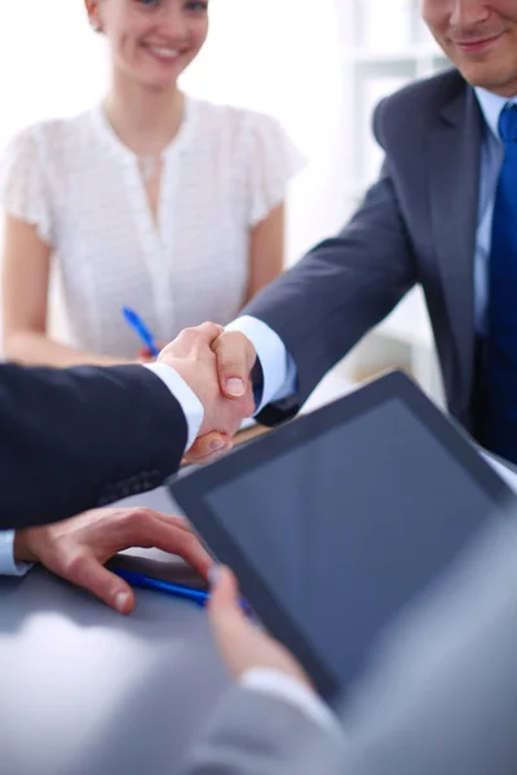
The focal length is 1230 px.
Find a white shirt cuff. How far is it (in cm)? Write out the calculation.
Pixel: (291, 695)
Endpoints: (247, 671), (341, 727)
Apparent size = √((341 − 247)² + (727 − 671)²) = 109 px
True size ≈ 7.6 cm
Distance = focal length × true size / apparent size = 1230 × 7.6 / 109 = 85.8 cm
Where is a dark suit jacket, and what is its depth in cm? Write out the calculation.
Pixel: (396, 247)
Endpoints: (274, 423), (468, 87)
Apparent size = √((468 − 274)² + (423 − 87)²) = 388 px
True size ≈ 51.2 cm
Distance = focal length × true size / apparent size = 1230 × 51.2 / 388 = 162.3 cm
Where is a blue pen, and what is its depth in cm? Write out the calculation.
Pixel: (169, 588)
Endpoints: (111, 571), (250, 610)
Apparent size = √((250 − 111)² + (610 − 571)²) = 144 px
True size ≈ 12.9 cm
Distance = focal length × true size / apparent size = 1230 × 12.9 / 144 = 110.2 cm
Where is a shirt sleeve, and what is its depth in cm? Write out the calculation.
Pixel: (270, 167)
Endpoints: (263, 220), (274, 120)
Apparent size = √((274 − 263)² + (220 − 120)²) = 101 px
True size ≈ 16.1 cm
Distance = focal length × true size / apparent size = 1230 × 16.1 / 101 = 196.1 cm
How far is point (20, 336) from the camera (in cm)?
181.5
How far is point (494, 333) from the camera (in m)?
1.605
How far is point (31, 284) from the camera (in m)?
1.824
